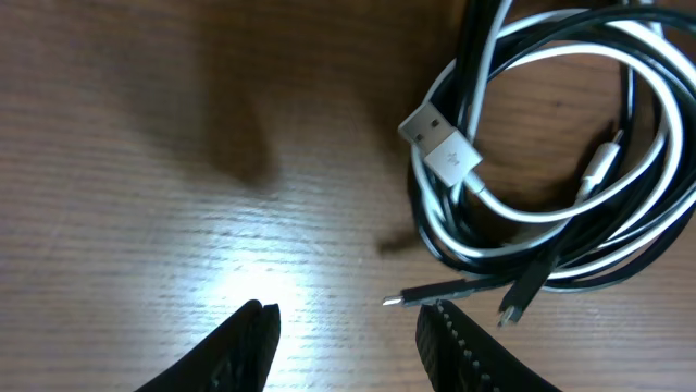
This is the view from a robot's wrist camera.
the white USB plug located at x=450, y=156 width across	0.014 m
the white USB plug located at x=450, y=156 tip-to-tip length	0.026 m
